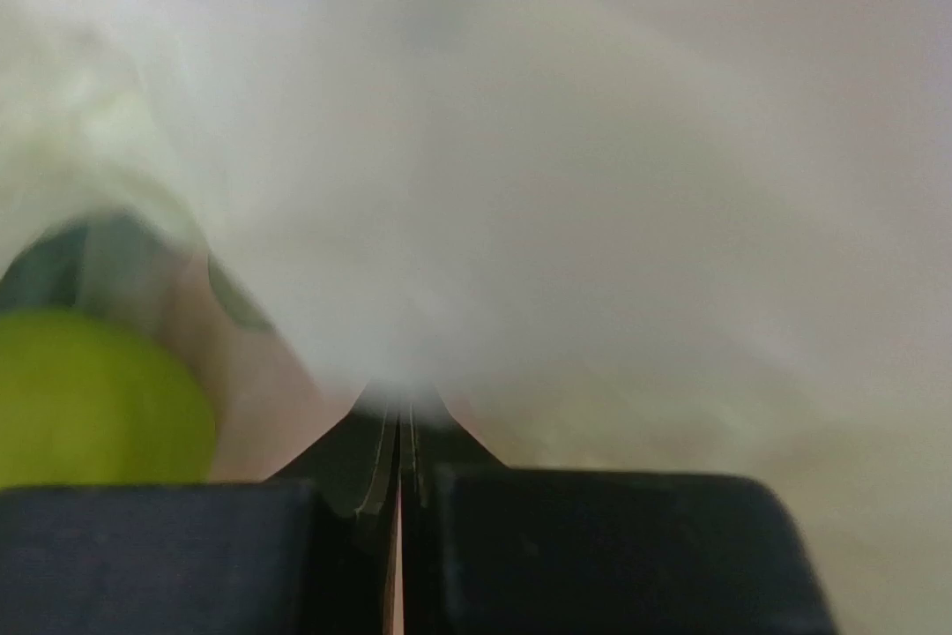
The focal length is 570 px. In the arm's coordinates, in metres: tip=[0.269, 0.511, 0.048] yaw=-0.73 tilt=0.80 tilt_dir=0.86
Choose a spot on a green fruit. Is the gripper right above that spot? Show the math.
Green fruit: pixel (41, 424)
Where the gripper would land: (399, 365)
Error right in the image ~ -0.088 m
Error up in the image ~ -0.008 m
Image right, in the arm's axes = (cos(yaw), sin(yaw)) = (cos(-0.73), sin(-0.73)) = (0.745, -0.667)
Image up, in the arm's axes = (-sin(yaw), cos(yaw)) = (0.667, 0.745)
Move = error right * image right + error up * image up = -0.088 * (0.745, -0.667) + (-0.008) * (0.667, 0.745) = (-0.071, 0.053) m
New position = tip + move = (0.269, 0.511) + (-0.071, 0.053) = (0.198, 0.564) m
Distance to move = sqrt((-0.071)**2 + 0.053**2) = 0.089 m
Lined up (within 0.02 m)? 0.089 >= 0.02, so no
